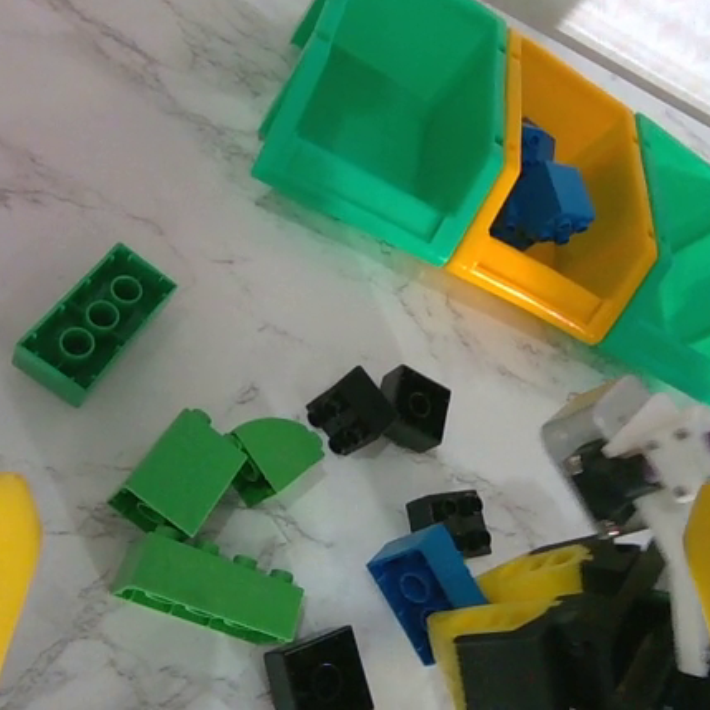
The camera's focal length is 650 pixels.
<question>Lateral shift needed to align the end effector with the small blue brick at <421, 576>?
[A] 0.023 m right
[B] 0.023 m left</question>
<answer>A</answer>
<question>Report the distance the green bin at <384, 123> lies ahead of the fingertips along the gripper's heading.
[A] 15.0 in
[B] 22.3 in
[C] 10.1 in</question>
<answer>A</answer>
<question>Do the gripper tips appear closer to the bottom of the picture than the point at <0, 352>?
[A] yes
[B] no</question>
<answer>A</answer>
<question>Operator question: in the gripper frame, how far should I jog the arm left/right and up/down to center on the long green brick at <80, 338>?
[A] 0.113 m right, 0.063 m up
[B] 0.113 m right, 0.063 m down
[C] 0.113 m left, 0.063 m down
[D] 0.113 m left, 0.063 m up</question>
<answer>C</answer>
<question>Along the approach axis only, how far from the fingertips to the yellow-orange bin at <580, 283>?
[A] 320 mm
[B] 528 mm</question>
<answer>A</answer>
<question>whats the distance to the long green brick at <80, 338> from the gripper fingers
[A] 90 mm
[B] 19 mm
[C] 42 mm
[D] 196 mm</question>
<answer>D</answer>
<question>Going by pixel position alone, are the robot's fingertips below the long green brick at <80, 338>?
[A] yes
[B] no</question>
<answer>A</answer>
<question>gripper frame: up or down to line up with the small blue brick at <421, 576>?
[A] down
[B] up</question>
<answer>A</answer>
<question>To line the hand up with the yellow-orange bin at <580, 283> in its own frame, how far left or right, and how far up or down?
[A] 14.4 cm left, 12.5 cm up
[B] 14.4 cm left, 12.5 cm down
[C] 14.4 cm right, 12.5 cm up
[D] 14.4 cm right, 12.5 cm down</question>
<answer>D</answer>
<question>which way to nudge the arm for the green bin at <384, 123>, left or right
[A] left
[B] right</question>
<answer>B</answer>
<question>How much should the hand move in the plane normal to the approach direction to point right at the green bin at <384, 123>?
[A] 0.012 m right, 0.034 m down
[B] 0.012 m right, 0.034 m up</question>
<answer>A</answer>
